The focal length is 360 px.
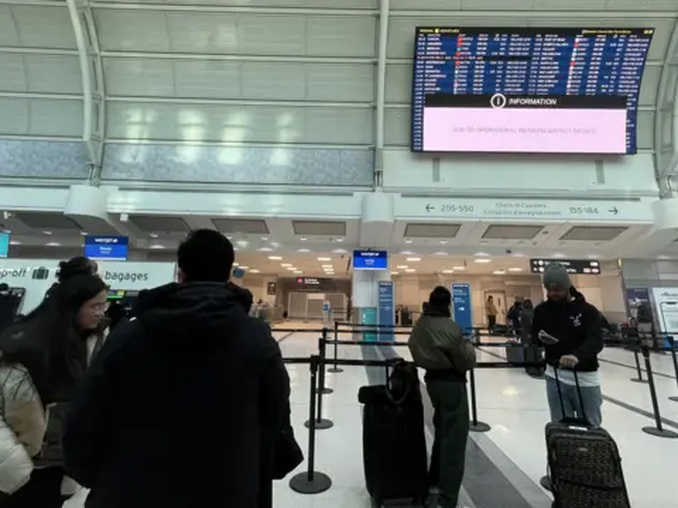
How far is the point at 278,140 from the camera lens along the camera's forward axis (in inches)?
387

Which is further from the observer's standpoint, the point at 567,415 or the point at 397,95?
the point at 397,95

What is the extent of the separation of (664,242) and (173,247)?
14791 millimetres

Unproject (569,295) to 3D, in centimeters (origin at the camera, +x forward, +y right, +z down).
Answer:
(260, 168, 30)

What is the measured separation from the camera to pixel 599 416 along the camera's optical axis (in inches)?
100

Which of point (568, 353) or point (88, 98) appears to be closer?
point (568, 353)

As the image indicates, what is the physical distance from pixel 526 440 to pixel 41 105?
12.7 metres

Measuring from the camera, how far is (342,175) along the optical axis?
9701 mm

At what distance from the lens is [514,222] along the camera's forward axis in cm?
909

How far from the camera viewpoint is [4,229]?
35.2 ft

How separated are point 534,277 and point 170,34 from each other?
63.3ft

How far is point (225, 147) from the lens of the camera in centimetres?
975

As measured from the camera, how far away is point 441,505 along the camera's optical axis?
2.17 meters

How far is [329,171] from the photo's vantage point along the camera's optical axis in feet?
31.9

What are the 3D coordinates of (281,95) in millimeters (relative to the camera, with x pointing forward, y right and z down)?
(9750, -1515, -4259)

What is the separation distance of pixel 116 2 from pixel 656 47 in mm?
13172

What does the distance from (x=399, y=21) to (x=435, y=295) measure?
8.97 m

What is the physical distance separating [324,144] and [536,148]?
5.40m

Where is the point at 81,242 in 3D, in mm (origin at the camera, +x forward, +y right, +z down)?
(12007, -8376, -399)

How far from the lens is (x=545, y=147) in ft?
29.4

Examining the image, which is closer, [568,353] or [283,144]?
[568,353]
